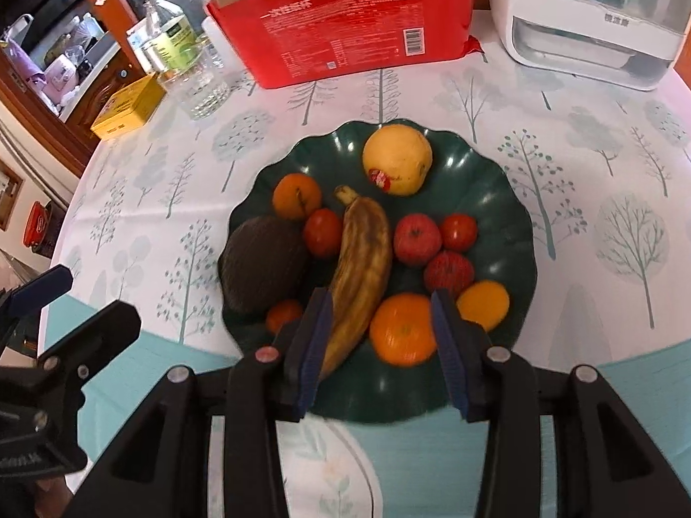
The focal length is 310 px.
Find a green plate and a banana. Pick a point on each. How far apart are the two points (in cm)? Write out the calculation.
Green plate: at (367, 389), depth ~ 18.0 cm
Banana: at (359, 284), depth ~ 18.5 cm
Offset in the image plane ~ 7.4 cm
Depth offset = 18.5 - 18.0 = 0.5 cm
Distance = sqrt(offset in the image plane**2 + depth offset**2) = sqrt(7.4**2 + 0.5**2) = 7.4 cm
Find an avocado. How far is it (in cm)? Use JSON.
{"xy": [264, 257], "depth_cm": 18.9}
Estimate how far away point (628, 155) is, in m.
0.238
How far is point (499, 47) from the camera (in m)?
0.336
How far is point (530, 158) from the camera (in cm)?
25.4
